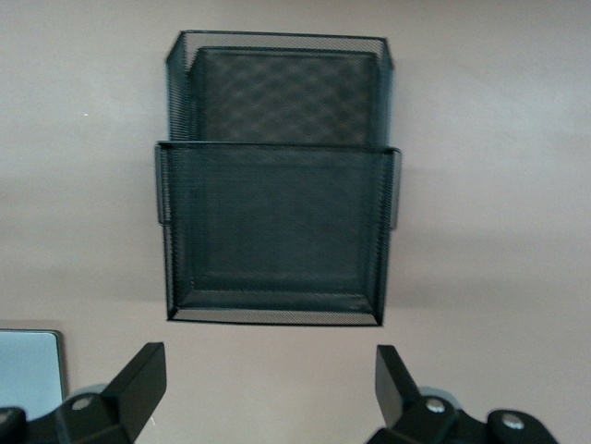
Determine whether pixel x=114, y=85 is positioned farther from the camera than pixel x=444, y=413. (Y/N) Y.
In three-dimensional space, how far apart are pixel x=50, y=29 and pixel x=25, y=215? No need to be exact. 11 inches.
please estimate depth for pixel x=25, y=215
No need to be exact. 21 inches.
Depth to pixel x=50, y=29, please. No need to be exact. 19 inches.
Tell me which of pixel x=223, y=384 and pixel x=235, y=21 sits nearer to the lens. Pixel x=235, y=21.
